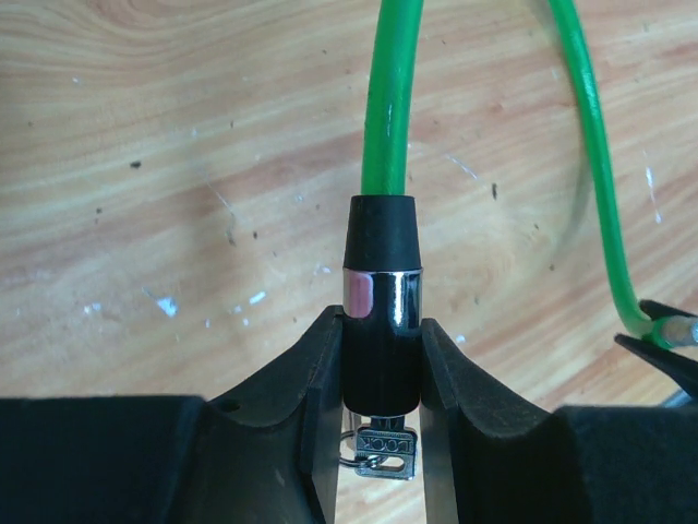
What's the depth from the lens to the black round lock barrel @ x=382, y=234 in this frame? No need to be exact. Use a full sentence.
The black round lock barrel @ x=382, y=234 lies at roughly 12 cm from the camera.
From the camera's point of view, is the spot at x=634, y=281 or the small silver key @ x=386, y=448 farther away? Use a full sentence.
Between the spot at x=634, y=281 and the small silver key @ x=386, y=448, the one that lies farther from the camera is the spot at x=634, y=281.
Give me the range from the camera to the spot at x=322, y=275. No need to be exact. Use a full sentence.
Relative to the camera, the spot at x=322, y=275 sits at a depth of 25 cm.
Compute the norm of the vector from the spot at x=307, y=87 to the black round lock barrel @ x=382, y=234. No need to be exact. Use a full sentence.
A string stretched from the spot at x=307, y=87 to the black round lock barrel @ x=382, y=234 would measure 15 cm.
